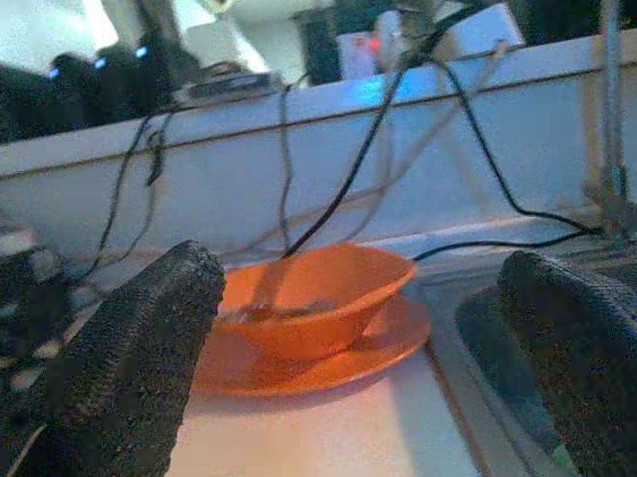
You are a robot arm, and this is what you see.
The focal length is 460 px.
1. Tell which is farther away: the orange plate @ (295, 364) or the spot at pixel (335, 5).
The spot at pixel (335, 5)
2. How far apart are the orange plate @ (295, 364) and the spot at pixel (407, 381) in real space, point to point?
Roughly 91 mm
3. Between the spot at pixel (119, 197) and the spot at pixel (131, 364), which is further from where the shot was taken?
The spot at pixel (119, 197)
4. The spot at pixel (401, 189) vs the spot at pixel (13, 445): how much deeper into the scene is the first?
Roughly 504 mm
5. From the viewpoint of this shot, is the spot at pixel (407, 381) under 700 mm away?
Yes
